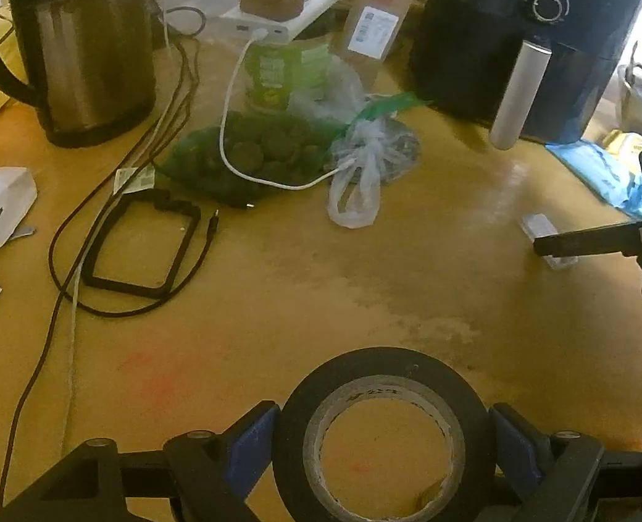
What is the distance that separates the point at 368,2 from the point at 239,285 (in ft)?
1.10

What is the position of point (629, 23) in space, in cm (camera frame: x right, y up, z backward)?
(34.2, 29.2, -39.3)

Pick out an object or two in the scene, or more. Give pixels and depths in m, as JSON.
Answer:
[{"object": "black tape roll", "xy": [383, 445], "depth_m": 0.302}, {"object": "white power bank", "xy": [315, 5], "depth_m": 0.429}]

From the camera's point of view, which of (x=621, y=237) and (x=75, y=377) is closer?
(x=621, y=237)

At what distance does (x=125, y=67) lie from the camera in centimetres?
46.4

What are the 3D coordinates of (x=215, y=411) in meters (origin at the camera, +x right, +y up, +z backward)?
(-0.078, -0.104, -0.310)

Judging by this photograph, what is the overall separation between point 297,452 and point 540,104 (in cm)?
52.0

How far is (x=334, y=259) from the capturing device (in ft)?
1.31

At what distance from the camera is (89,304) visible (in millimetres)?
355

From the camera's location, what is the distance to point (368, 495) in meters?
0.28

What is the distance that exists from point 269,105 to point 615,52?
416mm

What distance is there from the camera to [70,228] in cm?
40.3

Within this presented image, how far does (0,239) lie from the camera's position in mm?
371

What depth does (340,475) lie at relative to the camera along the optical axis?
0.29 m

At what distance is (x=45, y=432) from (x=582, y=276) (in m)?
0.51

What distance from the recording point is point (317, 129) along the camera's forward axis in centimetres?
46.3

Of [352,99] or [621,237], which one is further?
[352,99]

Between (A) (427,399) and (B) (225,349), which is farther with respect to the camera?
(B) (225,349)
